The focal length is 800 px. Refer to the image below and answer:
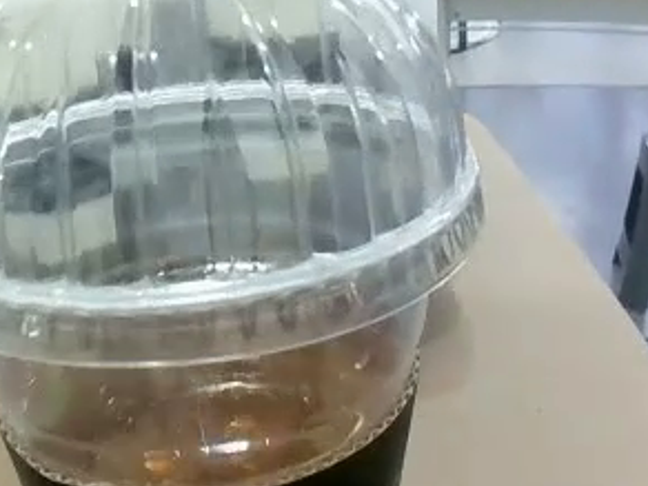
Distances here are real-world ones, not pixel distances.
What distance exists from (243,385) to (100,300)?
0.070 ft

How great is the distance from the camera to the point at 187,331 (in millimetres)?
88

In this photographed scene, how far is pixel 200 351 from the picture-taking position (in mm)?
89

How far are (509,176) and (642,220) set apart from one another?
1604 mm

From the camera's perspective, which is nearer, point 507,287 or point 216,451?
point 216,451

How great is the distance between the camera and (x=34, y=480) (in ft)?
0.379

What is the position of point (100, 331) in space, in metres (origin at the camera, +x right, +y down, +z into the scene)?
(-0.025, 0.010, 0.088)

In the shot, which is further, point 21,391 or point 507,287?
point 507,287

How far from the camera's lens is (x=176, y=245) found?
9.2 cm

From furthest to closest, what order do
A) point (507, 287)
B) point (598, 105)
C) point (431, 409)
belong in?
point (598, 105) > point (507, 287) > point (431, 409)

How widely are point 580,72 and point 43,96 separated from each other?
4.570 meters

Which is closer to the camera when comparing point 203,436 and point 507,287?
point 203,436

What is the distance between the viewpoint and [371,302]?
97mm

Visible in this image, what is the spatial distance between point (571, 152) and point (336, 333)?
321.0cm

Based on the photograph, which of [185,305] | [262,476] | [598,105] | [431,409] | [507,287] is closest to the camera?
[185,305]

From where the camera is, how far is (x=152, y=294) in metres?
0.089

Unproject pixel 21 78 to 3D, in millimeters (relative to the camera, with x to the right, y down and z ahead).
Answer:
(-37, -21, 94)

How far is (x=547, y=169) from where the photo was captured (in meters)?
2.951

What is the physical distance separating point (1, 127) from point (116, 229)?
0.021 m

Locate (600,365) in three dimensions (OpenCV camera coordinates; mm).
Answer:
(118, 49, 325)

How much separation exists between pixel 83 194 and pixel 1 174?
1.2 centimetres

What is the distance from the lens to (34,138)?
0.093 metres

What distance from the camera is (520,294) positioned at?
380mm
